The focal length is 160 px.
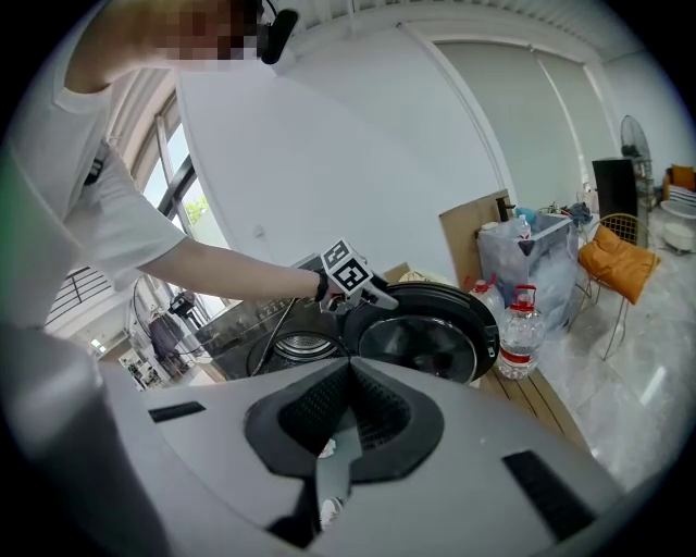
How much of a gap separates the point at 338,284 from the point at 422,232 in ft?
3.454

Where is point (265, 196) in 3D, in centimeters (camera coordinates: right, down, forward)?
(-69.1, -65.4, 118.7)

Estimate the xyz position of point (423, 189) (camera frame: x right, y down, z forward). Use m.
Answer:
(0.518, -0.610, 1.031)

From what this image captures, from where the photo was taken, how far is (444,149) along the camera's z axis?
907 mm

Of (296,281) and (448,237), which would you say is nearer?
(296,281)

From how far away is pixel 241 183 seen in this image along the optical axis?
3.827 feet

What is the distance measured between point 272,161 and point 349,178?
0.649 m

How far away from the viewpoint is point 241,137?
101.2 centimetres

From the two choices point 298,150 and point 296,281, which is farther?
point 298,150

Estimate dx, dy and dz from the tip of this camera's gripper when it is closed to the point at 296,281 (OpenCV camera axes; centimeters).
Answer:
(-9.3, -4.3, 19.0)

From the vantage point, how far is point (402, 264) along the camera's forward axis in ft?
4.039

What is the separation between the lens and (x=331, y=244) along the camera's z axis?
126.2cm

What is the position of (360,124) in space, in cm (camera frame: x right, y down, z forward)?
(7.3, -107.4, 92.0)

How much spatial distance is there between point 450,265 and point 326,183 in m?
1.139

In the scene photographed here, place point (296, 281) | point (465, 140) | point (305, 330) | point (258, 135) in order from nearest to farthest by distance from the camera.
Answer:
1. point (296, 281)
2. point (305, 330)
3. point (465, 140)
4. point (258, 135)

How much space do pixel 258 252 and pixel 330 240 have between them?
696 mm

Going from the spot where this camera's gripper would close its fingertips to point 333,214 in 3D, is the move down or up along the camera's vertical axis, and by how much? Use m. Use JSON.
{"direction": "up", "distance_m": 0.510}

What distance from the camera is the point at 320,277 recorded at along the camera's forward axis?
32.7 centimetres

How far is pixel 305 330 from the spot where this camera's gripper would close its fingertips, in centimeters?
49.9

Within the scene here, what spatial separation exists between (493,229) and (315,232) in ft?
4.209

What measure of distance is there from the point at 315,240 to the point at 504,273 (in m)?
1.349

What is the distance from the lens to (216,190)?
47.91 inches

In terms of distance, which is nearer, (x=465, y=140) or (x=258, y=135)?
(x=465, y=140)

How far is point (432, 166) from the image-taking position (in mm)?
966

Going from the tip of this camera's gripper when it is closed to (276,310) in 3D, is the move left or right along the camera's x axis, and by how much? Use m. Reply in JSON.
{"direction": "left", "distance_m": 0.241}

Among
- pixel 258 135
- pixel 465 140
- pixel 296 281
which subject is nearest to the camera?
pixel 296 281

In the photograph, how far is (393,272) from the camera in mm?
1257
